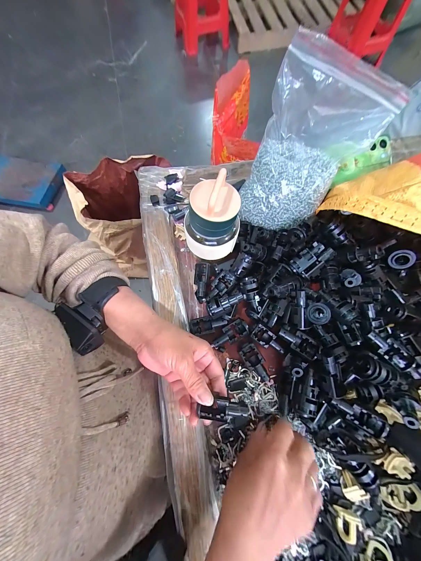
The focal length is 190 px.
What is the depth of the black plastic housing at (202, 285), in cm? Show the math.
Edges: (204, 262), (200, 303)
Real size: about 6.4 cm
Size in pixels = sqrt((204 - 200)^2 + (303 - 262)^2) = 41 px
Distance from the camera = focal length * real size / size in pixels = 190 * 6.4 / 41 = 29.7 cm
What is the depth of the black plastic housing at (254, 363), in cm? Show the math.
Edges: (241, 342), (268, 381)
Real size: about 6.5 cm
Size in pixels = sqrt((268 - 241)^2 + (381 - 342)^2) = 47 px
Distance from the camera = focal length * real size / size in pixels = 190 * 6.5 / 47 = 26.3 cm
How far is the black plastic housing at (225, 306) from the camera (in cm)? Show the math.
Edges: (207, 311), (243, 295)
Real size: about 5.5 cm
Size in pixels = sqrt((243 - 207)^2 + (311 - 295)^2) = 39 px
Distance from the camera = focal length * real size / size in pixels = 190 * 5.5 / 39 = 26.8 cm
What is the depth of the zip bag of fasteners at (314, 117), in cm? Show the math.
Edges: (359, 58), (253, 225)
Real size: about 25.7 cm
Size in pixels = sqrt((359 - 253)^2 + (225 - 58)^2) = 198 px
Distance from the camera = focal length * real size / size in pixels = 190 * 25.7 / 198 = 24.7 cm
